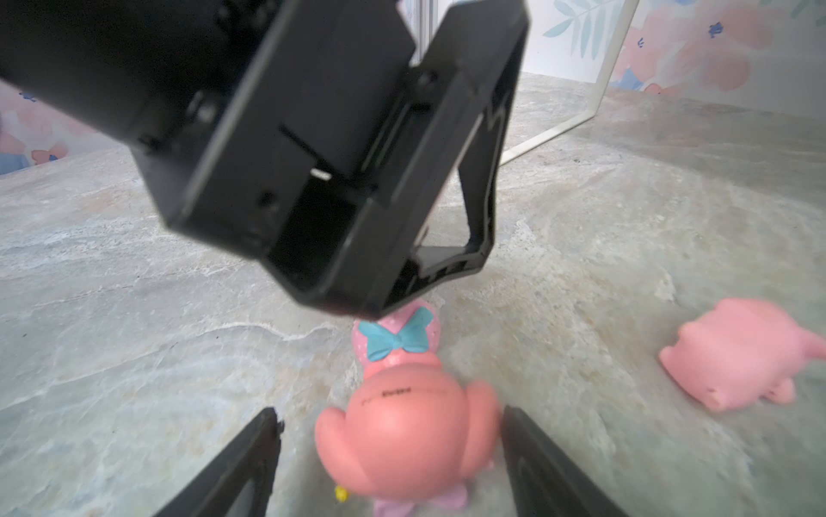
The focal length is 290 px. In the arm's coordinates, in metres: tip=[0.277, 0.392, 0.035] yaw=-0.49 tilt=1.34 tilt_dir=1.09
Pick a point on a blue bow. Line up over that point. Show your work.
Blue bow: at (385, 341)
Going straight down, the gripper lands at: (396, 423)
Error right in the image ~ -0.003 m
Error up in the image ~ 0.023 m
Image right, in the arm's axes = (cos(yaw), sin(yaw)) = (cos(-0.49), sin(-0.49)) = (0.882, -0.471)
Image up, in the arm's axes = (-sin(yaw), cos(yaw)) = (0.471, 0.882)
Move = error right * image right + error up * image up = -0.003 * (0.882, -0.471) + 0.023 * (0.471, 0.882) = (0.008, 0.022) m
New position = tip + move = (0.277, 0.392) + (0.008, 0.022) = (0.285, 0.414) m
Length of the move = sqrt(0.008**2 + 0.022**2) = 0.023 m
Lined up already (within 0.02 m)? 0.023 >= 0.02, so no
